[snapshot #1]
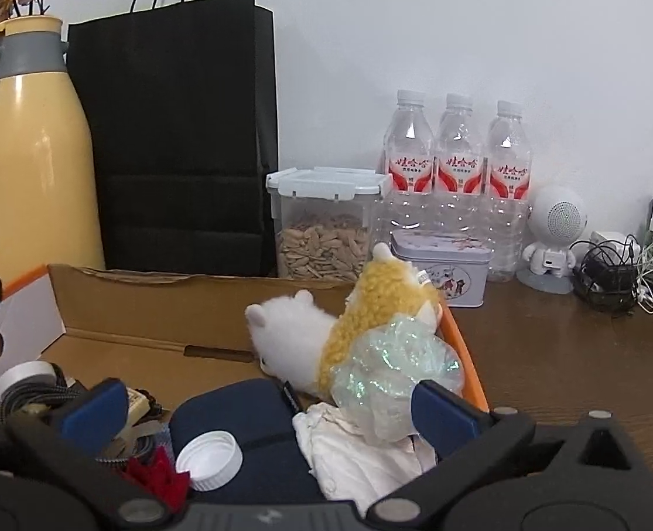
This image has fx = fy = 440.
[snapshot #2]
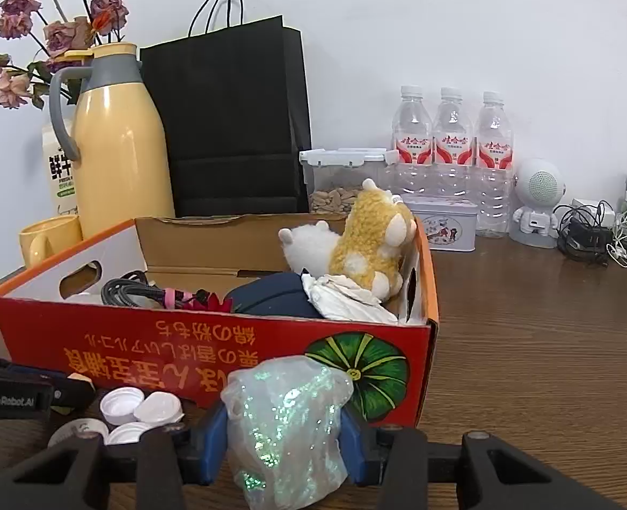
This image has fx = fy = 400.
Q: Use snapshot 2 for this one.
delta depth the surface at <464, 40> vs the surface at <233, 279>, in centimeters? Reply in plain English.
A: From the camera, the surface at <464, 40> is more distant than the surface at <233, 279> by 11.1cm.
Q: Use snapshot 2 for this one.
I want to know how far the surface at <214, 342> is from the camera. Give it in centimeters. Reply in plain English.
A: The surface at <214, 342> is at a depth of 20.4cm.
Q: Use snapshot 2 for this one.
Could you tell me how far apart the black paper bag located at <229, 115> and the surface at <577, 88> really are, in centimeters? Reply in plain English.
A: The surface at <577, 88> lies at a distance from the black paper bag located at <229, 115> of about 57.0cm.
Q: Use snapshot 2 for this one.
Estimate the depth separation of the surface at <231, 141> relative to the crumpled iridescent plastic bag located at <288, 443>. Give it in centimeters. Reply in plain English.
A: From the viewpoint, the surface at <231, 141> is farther than the crumpled iridescent plastic bag located at <288, 443> by approximately 45.4cm.
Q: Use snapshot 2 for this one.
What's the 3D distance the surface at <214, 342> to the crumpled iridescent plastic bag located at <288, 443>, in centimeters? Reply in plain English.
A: The surface at <214, 342> and the crumpled iridescent plastic bag located at <288, 443> are 10.3cm apart.
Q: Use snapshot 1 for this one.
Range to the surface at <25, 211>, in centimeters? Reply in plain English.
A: The distance between the camera and the surface at <25, 211> comes out to 33.5cm.
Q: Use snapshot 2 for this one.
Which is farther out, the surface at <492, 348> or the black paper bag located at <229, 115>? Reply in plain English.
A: Measured from the camera, the farther of the surface at <492, 348> and the black paper bag located at <229, 115> is the black paper bag located at <229, 115>.
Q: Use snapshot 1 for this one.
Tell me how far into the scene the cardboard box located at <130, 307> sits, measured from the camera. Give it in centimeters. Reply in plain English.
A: The cardboard box located at <130, 307> appears at a camera distance of 33.7cm.
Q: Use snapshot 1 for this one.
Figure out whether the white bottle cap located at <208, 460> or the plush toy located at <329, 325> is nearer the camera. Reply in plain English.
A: Between the plush toy located at <329, 325> and the white bottle cap located at <208, 460>, the one closer to the camera is the white bottle cap.
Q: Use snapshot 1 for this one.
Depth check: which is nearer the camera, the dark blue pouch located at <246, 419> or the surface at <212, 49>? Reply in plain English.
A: Of the dark blue pouch located at <246, 419> and the surface at <212, 49>, the camera is closer to the dark blue pouch located at <246, 419>.
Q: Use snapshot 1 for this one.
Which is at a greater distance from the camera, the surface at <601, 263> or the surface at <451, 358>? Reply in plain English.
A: Between the surface at <601, 263> and the surface at <451, 358>, the one lying at greater depth is the surface at <601, 263>.
